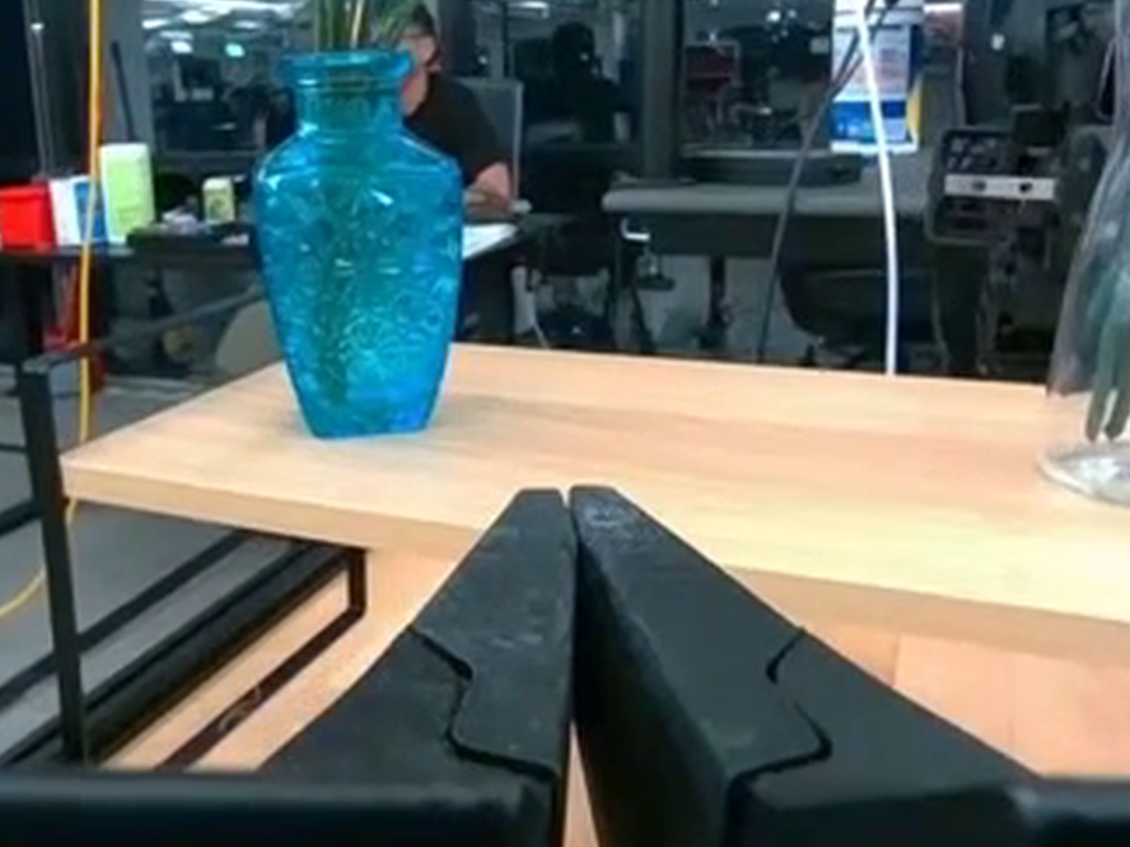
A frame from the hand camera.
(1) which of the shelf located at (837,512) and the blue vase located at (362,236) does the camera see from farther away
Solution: The blue vase
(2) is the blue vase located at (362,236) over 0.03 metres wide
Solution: Yes
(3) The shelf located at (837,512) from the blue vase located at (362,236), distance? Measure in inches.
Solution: About 6.6 inches
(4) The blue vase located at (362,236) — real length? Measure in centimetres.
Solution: About 12.8 centimetres
